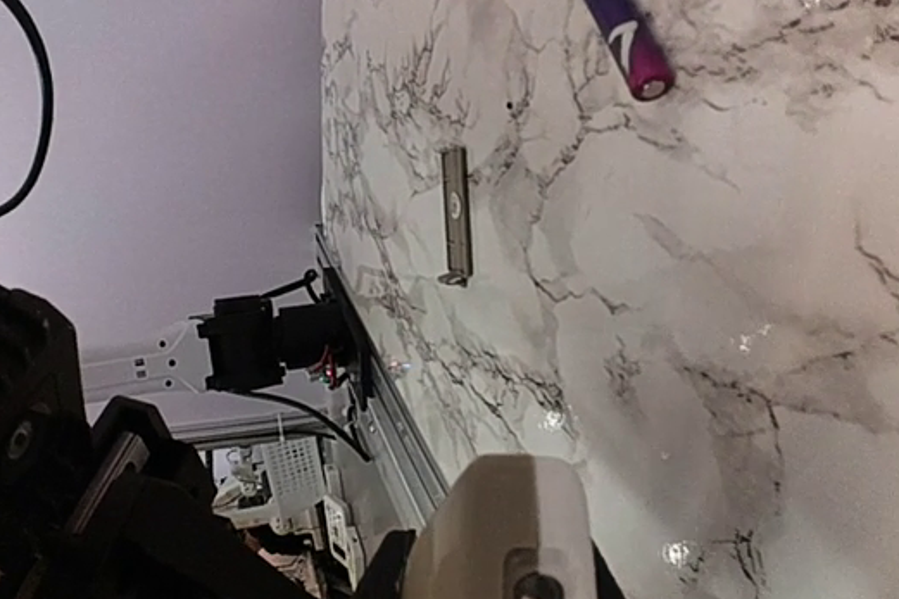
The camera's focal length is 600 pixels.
shift to point the jaws at the purple battery at (641, 57) (inches) = right: 1.4, up: 2.8
the purple battery at (641, 57) forward offset from the gripper tips along the approach axis (inches) = 2.7
